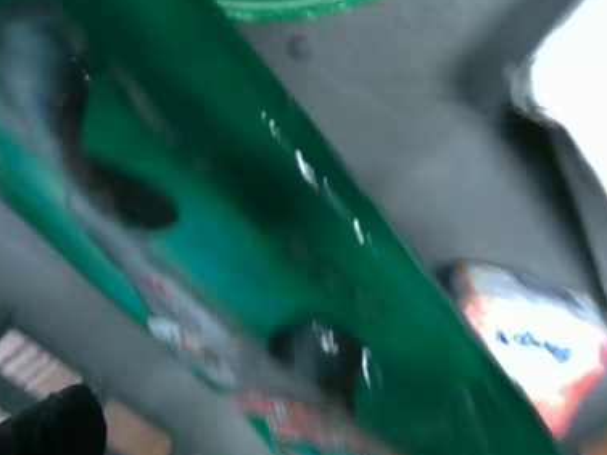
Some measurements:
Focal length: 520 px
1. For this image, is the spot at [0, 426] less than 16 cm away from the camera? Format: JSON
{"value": true}
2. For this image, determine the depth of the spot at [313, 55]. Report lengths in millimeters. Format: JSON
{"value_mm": 144}
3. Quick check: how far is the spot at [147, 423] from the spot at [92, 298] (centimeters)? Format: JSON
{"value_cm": 4.7}
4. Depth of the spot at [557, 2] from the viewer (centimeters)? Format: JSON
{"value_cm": 13.5}
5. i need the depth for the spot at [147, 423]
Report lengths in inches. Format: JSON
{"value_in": 7.2}
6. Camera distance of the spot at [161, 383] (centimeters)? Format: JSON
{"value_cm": 18.4}
